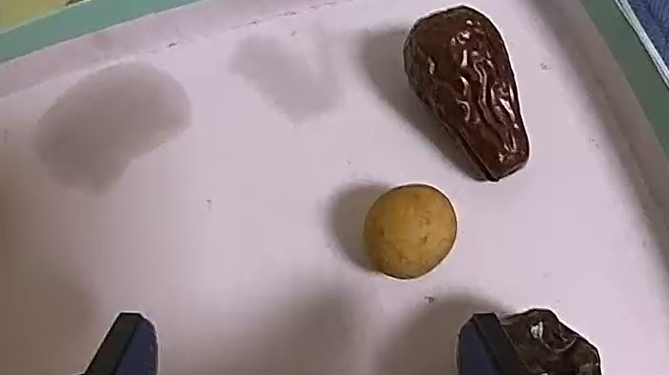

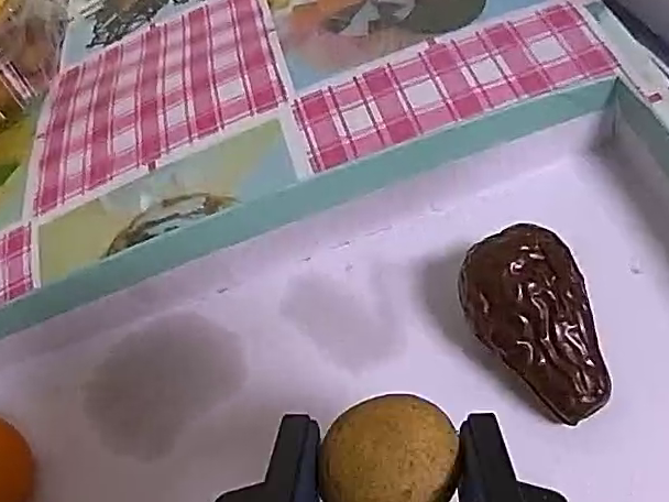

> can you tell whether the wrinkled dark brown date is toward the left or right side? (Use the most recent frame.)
Right.
